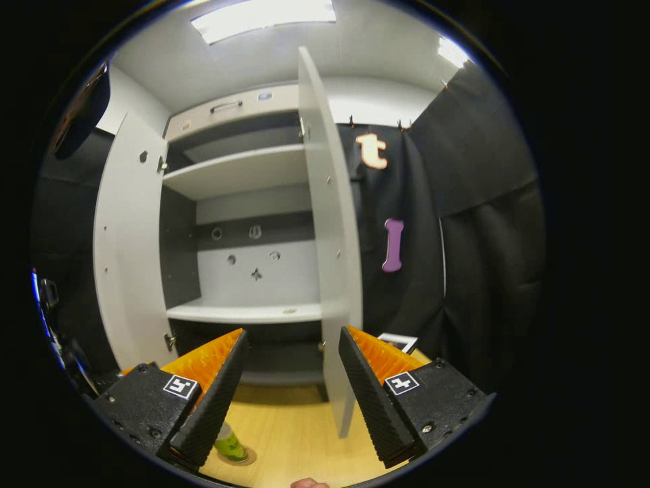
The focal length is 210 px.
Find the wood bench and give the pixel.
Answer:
[293, 427]

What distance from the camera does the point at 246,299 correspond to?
712 millimetres

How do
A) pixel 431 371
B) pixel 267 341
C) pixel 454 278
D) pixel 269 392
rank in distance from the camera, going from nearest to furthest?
pixel 431 371 → pixel 269 392 → pixel 267 341 → pixel 454 278

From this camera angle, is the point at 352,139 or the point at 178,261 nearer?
the point at 178,261

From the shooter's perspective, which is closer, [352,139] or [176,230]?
[176,230]

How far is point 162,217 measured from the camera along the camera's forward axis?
0.48 m

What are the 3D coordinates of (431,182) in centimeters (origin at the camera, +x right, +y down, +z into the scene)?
(64.9, -41.6, 101.4)

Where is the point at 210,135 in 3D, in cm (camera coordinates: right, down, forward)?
(-34.6, -42.1, 49.5)

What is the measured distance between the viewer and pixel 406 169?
1.05 m

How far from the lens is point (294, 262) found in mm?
736

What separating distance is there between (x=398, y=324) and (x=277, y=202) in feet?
3.06

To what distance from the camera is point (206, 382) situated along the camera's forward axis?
0.06 m

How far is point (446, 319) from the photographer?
95.7 centimetres

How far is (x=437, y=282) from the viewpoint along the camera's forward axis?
1.01 meters

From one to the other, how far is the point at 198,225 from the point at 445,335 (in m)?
1.48

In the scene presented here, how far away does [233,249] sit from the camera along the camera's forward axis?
724mm

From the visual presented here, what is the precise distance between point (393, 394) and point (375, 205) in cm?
102.0

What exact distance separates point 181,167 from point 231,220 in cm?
32.5
